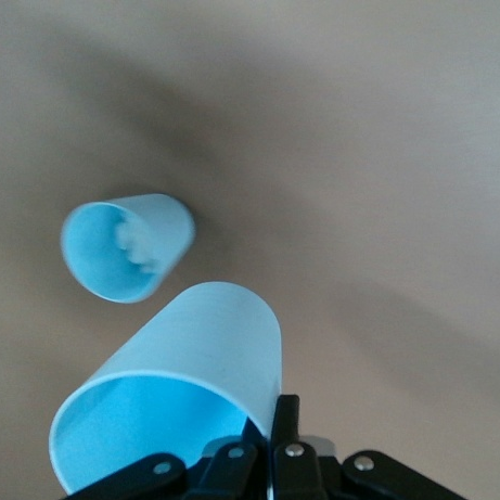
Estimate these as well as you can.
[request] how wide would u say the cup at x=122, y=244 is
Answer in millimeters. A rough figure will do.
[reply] 95mm
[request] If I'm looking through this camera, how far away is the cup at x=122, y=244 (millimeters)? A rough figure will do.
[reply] 340mm
